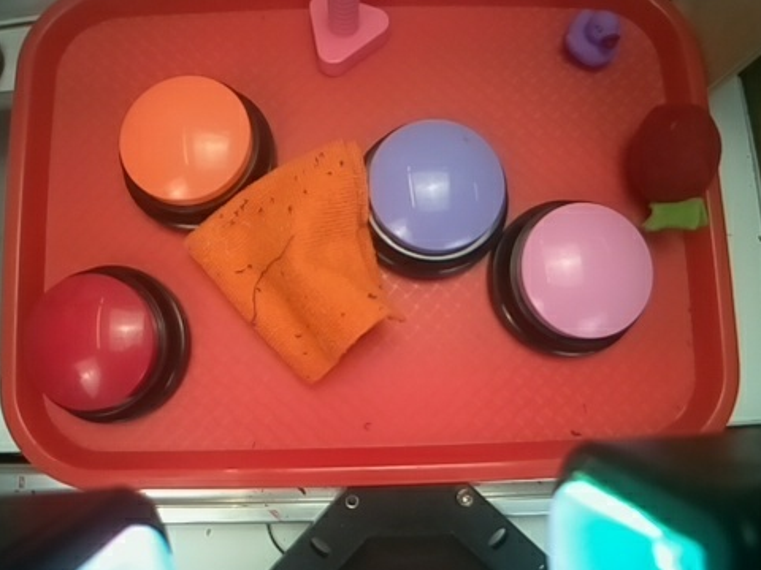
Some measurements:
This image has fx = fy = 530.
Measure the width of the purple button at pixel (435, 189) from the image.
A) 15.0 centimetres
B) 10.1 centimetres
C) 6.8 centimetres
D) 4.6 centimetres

C

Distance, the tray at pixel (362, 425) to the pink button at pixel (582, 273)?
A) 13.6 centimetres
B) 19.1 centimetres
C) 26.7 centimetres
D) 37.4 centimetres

A

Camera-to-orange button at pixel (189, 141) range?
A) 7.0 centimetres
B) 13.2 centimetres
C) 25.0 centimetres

C

